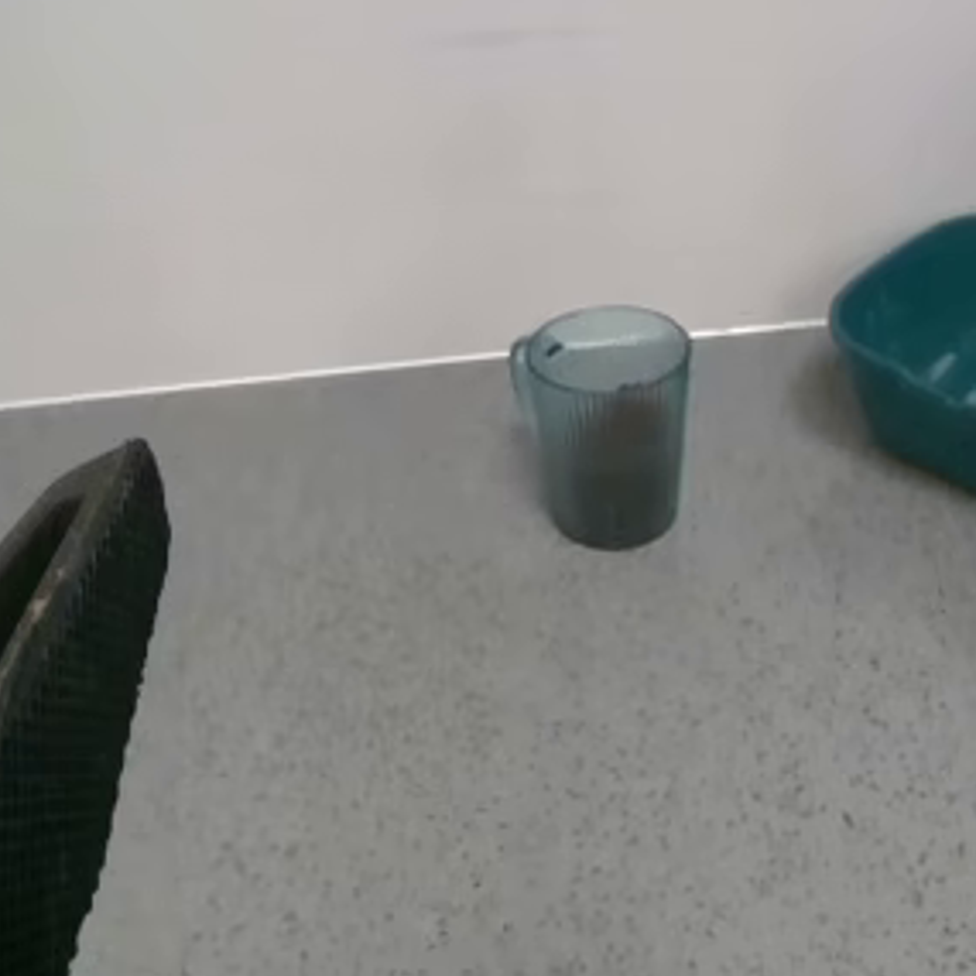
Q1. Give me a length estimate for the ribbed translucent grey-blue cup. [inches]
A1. Roughly 5.1 inches.

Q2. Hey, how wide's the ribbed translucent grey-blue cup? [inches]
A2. Roughly 3.1 inches.

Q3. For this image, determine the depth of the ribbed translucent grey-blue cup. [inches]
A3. Roughly 22.3 inches.

